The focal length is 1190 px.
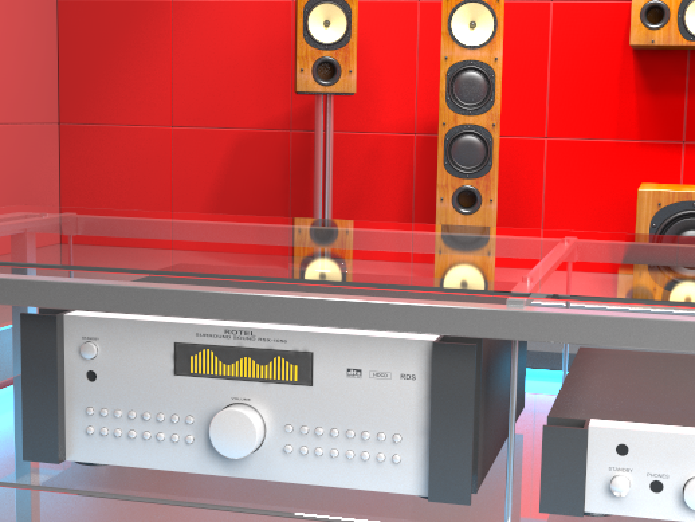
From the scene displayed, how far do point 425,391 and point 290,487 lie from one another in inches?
7.0

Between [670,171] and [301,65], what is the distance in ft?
4.59

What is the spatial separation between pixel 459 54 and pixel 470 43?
5 cm

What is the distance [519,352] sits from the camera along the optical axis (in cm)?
130

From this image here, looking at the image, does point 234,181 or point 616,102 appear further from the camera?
point 234,181

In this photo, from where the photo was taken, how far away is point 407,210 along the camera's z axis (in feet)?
15.1

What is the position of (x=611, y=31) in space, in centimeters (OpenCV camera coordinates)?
(96, -83, 430)

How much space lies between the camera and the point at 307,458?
1.08 m

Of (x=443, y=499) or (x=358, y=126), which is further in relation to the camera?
(x=358, y=126)

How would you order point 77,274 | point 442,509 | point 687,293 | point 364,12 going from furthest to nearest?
point 364,12 > point 77,274 > point 442,509 > point 687,293

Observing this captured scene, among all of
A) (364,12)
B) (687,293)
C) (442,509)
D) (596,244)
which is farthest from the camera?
(364,12)

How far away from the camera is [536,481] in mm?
1149

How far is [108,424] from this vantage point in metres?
1.13

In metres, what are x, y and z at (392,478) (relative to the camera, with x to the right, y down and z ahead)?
(0.04, 0.19, 1.06)

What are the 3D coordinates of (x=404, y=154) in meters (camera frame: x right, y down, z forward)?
(0.22, -0.41, 4.57)

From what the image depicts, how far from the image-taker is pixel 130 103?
485 centimetres

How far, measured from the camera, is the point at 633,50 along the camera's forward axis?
169 inches

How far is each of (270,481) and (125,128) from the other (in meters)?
3.89

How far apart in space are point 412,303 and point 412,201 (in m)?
3.61

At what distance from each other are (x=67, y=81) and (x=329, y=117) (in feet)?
4.49

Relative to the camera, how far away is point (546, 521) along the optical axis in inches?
40.7

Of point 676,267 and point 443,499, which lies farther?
point 676,267

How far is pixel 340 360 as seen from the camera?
1056 millimetres
